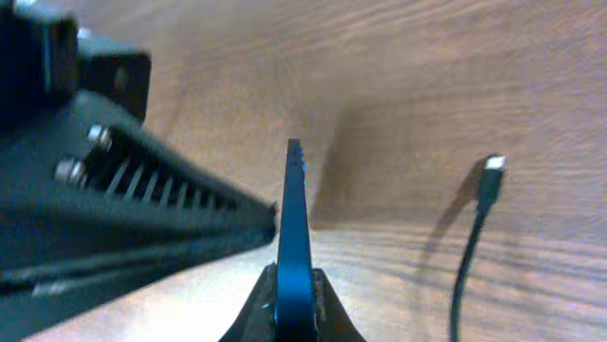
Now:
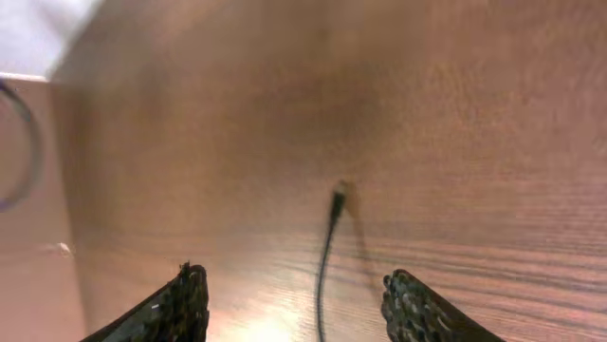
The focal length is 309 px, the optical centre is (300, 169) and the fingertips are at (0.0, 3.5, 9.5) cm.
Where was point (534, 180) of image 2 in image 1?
out of view
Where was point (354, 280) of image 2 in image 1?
[496, 297]
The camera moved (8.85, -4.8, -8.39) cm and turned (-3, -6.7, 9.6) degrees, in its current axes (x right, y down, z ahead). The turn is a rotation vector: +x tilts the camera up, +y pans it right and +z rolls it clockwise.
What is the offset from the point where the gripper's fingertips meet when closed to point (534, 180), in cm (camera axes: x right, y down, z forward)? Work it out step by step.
In image 1: out of view, so can't triangulate
Depth by eye ≈ 15.9 cm
Right of the camera ≈ 12.2 cm
Down from the camera ≈ 0.6 cm
From the fingertips = (right, down, depth) - fingertips = (12.2, 0.6, 15.9) - (0.0, 3.5, 9.5) = (12.2, -2.9, 6.4) cm
If I closed now, would that point be between the fingertips? no
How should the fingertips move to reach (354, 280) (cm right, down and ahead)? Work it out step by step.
In image 1: (496, 297)
Lens distortion: small
Corrected for the turn = (496, 297) rotated by (3, 6.7, -9.6) degrees = (566, 249)
Parallax in x = 566 - 354 = 212 px
Pixels from centre = 566 - 300 = 266 px
Depth = (focal length × move right - pixels from centre × move ahead) / parallax = (309 × 8.85 - 266 × (-8.39)) / 212 = (2734.65 - (-2231.74)) / 212 = 4966.39 / 212 = 23.4 cm
Right of the camera = (x - centre x) × depth / focal length = (354 - 300) × 23.4 / 309 = 4.1 cm
Down from the camera = (y - centre y) × depth / focal length = (280 - 169) × 23.4 / 309 = 8.4 cm
From the fingertips = (right, down, depth) - fingertips = (4.1, 8.4, 23.4) - (0.0, 3.5, 9.5) = (4.1, 4.9, 13.9) cm
If I closed now, would that point be between the fingertips? no
